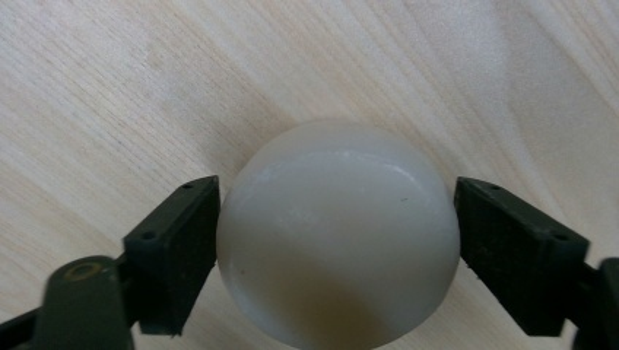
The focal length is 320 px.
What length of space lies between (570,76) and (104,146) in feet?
0.510

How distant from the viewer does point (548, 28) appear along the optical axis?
0.096m

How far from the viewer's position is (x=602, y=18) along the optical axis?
3.74 inches

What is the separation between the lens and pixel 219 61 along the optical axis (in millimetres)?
99

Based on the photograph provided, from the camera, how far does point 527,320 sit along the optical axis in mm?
68

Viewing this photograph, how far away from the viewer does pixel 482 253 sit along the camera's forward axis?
0.265 ft

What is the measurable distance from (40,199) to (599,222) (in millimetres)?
208

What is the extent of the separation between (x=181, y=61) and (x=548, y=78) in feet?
0.382

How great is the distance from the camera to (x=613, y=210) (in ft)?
0.382

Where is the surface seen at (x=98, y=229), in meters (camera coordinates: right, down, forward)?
(-0.080, 0.021, 0.120)

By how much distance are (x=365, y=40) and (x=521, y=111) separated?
5.7cm

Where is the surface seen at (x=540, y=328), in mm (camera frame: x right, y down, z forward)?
(50, 33, 68)

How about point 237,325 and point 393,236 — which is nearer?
point 393,236

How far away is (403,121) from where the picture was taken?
0.105m

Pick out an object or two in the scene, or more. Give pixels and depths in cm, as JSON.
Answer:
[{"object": "white ball", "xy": [336, 234], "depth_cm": 7.7}]

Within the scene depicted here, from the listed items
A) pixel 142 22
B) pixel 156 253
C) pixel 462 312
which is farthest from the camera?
pixel 462 312

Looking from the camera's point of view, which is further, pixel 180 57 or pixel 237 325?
pixel 237 325

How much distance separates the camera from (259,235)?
78 mm
